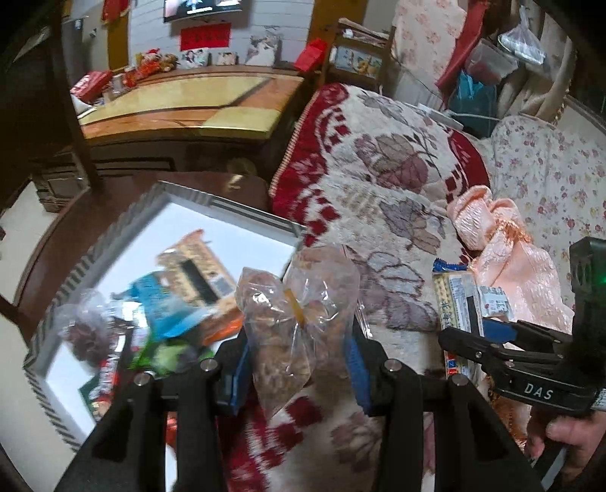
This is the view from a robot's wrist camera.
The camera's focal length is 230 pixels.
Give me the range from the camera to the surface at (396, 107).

0.490 meters

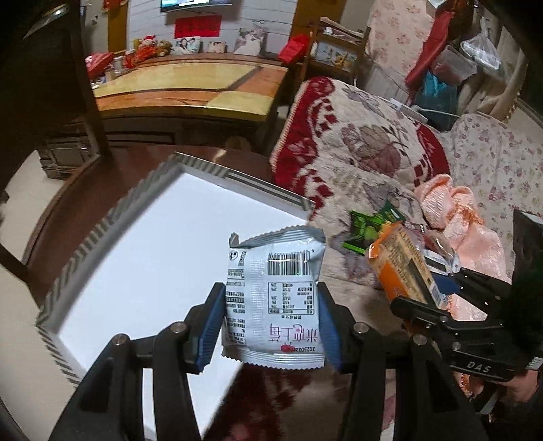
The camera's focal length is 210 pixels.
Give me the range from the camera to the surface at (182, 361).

0.061 meters

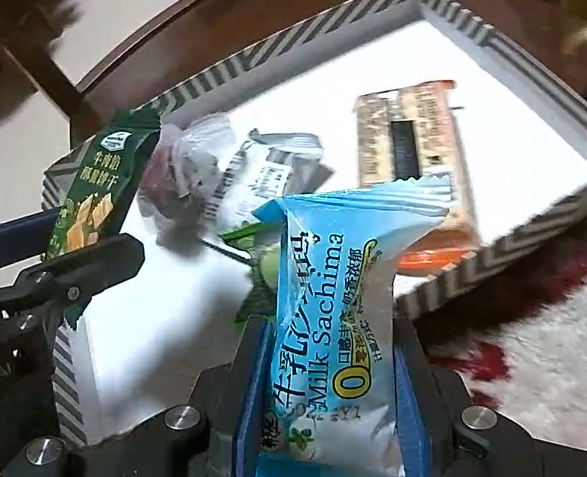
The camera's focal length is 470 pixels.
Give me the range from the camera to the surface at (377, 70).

0.317 meters

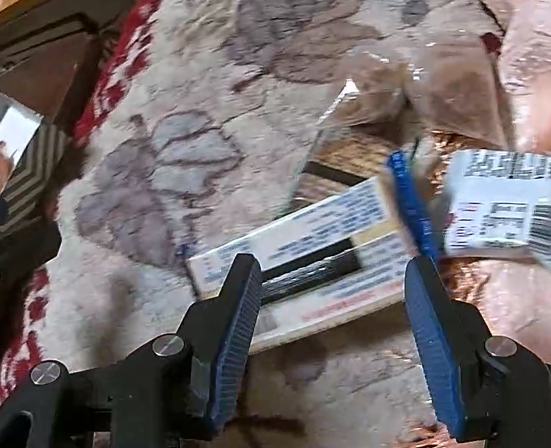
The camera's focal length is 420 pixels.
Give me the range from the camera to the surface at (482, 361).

0.074 meters

